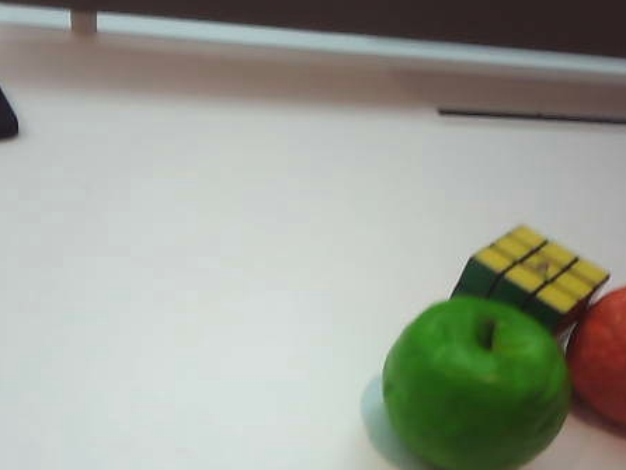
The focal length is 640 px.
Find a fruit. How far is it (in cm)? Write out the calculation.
Position in the image: (476, 372)
Edges: (399, 336), (552, 438)
Size in the image = √((552 - 399)² + (438 - 336)²) = 184 px
Actual size ≈ 7.6 cm
Distance from the camera = focal length · actual size / size in the image = 640 · 7.6 / 184 = 26.4 cm
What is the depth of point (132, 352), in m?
0.325
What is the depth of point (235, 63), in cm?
61.3
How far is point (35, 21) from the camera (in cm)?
60.3
